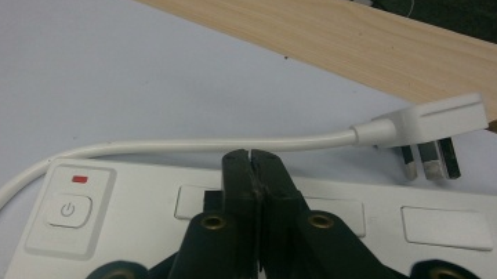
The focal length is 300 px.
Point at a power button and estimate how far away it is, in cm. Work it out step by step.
Pixel: (68, 207)
Edge pixels: (68, 195), (68, 227)
Span in pixels = 227 − 195 = 32 px
Actual span ≈ 1.3 cm
Depth = focal length × actual span / span in pixels = 300 × 1.3 / 32 = 12.2 cm
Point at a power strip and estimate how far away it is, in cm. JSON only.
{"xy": [113, 209], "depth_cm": 12.4}
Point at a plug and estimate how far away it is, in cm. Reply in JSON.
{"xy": [423, 126], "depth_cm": 12.3}
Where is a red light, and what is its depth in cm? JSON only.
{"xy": [80, 180], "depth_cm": 12.9}
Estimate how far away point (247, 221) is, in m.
0.078
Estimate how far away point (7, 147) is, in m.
0.170
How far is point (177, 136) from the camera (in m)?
0.167
